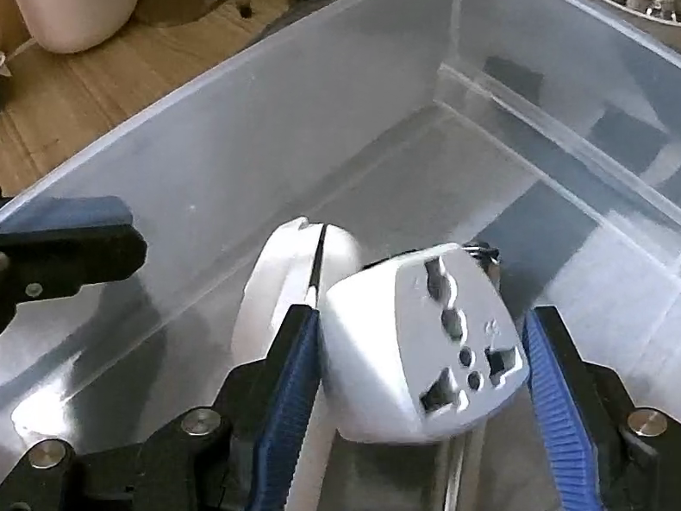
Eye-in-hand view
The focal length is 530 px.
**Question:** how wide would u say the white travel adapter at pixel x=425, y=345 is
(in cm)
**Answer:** 4.2 cm

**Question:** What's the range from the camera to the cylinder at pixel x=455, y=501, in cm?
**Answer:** 13.3 cm

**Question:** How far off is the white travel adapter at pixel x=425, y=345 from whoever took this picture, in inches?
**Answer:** 3.9 in

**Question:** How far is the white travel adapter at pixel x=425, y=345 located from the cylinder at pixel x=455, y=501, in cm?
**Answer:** 6.9 cm

